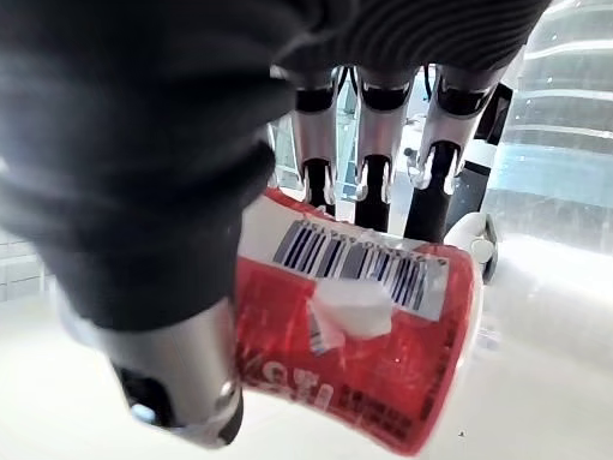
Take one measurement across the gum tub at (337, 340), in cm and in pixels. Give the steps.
True size: about 4.9 cm
Edge pixels: (316, 410), (372, 232)
Size in the image = sqrt((372 - 316)^2 + (410 - 232)^2) = 187 px
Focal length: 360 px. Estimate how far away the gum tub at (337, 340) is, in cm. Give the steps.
Distance = focal length * true size / size in the image = 360 * 4.9 / 187 = 9.4 cm
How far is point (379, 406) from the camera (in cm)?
8.5
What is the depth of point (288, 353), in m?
0.089
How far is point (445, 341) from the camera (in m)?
0.088
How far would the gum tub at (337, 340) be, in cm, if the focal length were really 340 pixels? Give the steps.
Distance = focal length * true size / size in the image = 340 * 4.9 / 187 = 8.9 cm
